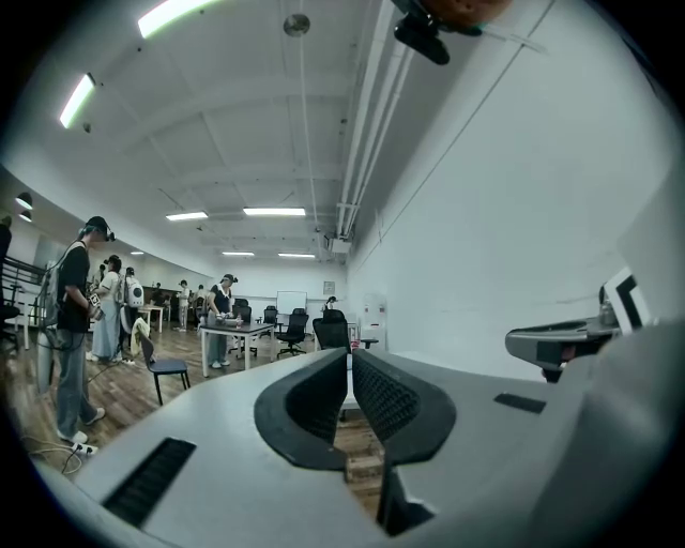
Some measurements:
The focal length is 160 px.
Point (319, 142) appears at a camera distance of 226 centimeters.
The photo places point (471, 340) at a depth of 72 centimeters.
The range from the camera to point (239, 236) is 471 centimeters.
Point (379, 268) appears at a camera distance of 241 centimeters.
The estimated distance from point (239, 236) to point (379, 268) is 478 centimeters.
